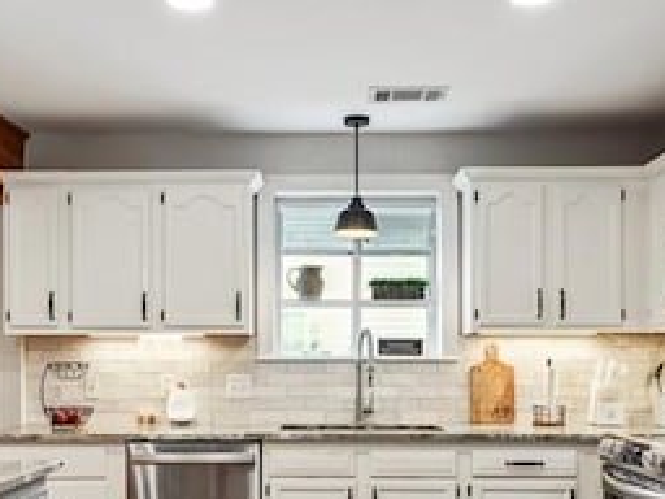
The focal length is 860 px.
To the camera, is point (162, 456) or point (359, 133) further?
point (359, 133)

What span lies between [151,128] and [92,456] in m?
1.82

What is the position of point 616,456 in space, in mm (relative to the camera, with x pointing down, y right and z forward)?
(893, 1223, 3637)

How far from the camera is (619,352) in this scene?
15.4 ft

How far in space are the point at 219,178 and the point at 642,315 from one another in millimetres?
2298

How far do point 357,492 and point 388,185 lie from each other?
1742 millimetres

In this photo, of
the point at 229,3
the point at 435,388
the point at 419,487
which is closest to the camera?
the point at 229,3

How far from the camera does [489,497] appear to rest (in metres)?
4.02

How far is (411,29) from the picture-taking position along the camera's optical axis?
11.2ft

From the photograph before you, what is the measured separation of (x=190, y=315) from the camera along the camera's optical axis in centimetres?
448

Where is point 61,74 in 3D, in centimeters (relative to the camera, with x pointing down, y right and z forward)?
(-76, -121, 390)

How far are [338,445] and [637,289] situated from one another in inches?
68.8

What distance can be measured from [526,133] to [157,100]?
2.04 meters

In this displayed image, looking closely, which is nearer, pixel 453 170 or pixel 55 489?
pixel 55 489

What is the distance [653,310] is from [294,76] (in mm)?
2130

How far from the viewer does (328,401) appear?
476 cm

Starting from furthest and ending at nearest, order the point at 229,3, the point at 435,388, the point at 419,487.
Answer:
the point at 435,388
the point at 419,487
the point at 229,3

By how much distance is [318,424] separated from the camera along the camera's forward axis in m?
4.67

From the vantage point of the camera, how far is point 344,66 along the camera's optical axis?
3.83 metres

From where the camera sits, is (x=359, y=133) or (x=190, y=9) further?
(x=359, y=133)

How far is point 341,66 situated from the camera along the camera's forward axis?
12.6ft

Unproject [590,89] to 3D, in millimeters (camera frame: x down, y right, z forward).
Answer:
(-728, 1206, 4187)

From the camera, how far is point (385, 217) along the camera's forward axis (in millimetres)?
4974
